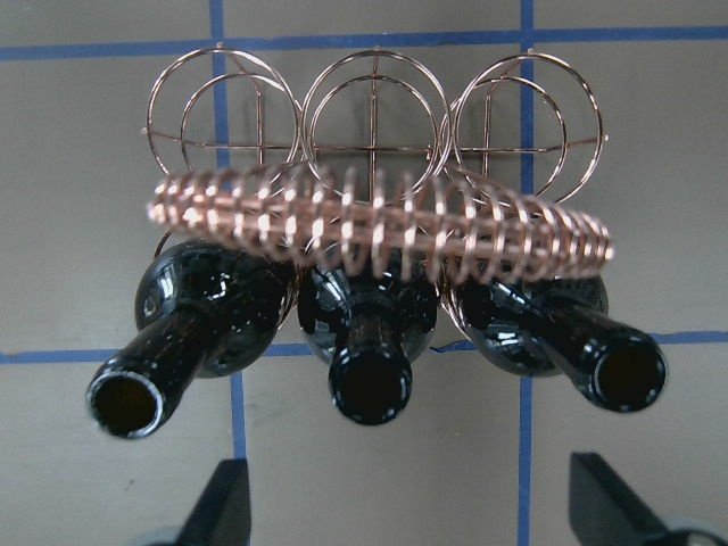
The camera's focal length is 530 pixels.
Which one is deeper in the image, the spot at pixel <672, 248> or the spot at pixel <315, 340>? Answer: The spot at pixel <672, 248>.
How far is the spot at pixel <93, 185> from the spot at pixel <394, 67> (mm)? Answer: 252 mm.
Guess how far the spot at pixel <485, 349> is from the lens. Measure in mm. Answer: 280 mm.
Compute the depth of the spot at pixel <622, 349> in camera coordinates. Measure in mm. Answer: 172 mm.
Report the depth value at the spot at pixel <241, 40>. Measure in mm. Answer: 403 mm.
